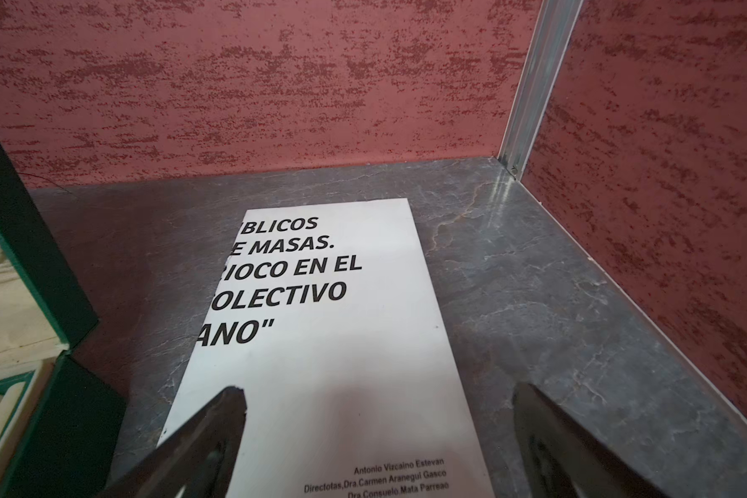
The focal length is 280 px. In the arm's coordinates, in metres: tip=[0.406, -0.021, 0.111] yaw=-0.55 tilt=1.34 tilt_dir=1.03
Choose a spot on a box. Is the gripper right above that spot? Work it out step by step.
Box: at (50, 413)
Where the gripper would land: (378, 458)
Offset right in the image ≈ -0.155 m
Offset up in the image ≈ 0.012 m
Image right, in the arm's axes = (cos(yaw), sin(yaw)) = (cos(-0.55), sin(-0.55)) = (0.853, -0.523)
Image up, in the arm's axes = (-sin(yaw), cos(yaw)) = (0.523, 0.853)
Move = offset right × image right + offset up × image up = -0.155 × (0.853, -0.523) + 0.012 × (0.523, 0.853) = (-0.126, 0.091) m
New position = tip + move = (0.406, -0.021) + (-0.126, 0.091) = (0.280, 0.070) m
Distance to move = √((-0.126)² + 0.091²) = 0.155 m
Lined up (within 0.02 m)? 0.155 ≥ 0.02, so no
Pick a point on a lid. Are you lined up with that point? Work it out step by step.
Lid: at (39, 313)
Where the gripper would land: (378, 458)
Offset right in the image ≈ -0.184 m
Offset up in the image ≈ 0.051 m
Image right, in the arm's axes = (cos(yaw), sin(yaw)) = (cos(-0.55), sin(-0.55)) = (0.853, -0.523)
Image up, in the arm's axes = (-sin(yaw), cos(yaw)) = (0.523, 0.853)
Move = offset right × image right + offset up × image up = -0.184 × (0.853, -0.523) + 0.051 × (0.523, 0.853) = (-0.130, 0.140) m
New position = tip + move = (0.406, -0.021) + (-0.130, 0.140) = (0.276, 0.119) m
Distance to move = √((-0.130)² + 0.140²) = 0.191 m
Lined up (within 0.02 m)? 0.191 ≥ 0.02, so no
